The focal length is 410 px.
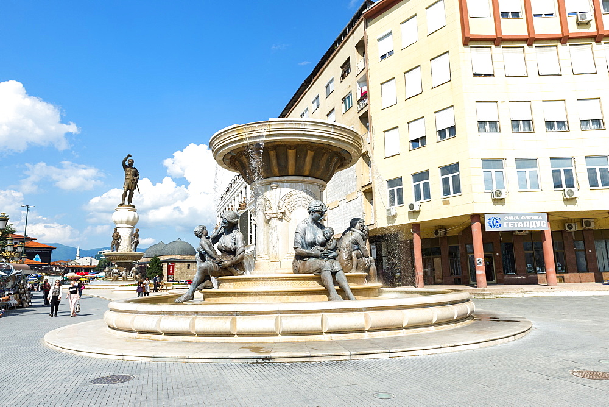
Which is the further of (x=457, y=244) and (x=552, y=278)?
(x=457, y=244)

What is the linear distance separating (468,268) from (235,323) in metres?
25.8

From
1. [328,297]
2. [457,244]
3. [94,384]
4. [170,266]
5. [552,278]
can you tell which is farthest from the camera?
[170,266]

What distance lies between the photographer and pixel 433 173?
83.2 feet

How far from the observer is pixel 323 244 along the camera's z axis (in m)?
8.57

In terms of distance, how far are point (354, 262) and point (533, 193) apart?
17752 millimetres

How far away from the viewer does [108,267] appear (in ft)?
132

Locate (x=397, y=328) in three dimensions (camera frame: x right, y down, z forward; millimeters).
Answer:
(1488, 1995, 6598)

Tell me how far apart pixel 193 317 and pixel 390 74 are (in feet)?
85.2

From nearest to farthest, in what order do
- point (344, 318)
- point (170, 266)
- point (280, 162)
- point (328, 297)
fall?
point (344, 318), point (328, 297), point (280, 162), point (170, 266)

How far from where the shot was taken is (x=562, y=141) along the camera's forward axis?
2397 cm

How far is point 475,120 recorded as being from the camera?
2400 cm

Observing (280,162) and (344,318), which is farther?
(280,162)

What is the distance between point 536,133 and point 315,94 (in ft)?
73.5

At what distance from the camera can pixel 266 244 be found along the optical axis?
1082 centimetres

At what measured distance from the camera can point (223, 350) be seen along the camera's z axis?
5746 millimetres

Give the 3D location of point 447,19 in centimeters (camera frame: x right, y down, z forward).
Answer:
(885, -1138, 2553)

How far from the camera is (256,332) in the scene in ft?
20.4

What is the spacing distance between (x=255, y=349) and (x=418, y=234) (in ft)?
73.5

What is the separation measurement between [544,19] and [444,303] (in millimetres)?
24941

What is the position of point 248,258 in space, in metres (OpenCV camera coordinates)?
(-1.59, 1.55, 11.73)

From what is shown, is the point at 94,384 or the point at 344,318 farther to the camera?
the point at 344,318

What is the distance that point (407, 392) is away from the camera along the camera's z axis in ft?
13.0
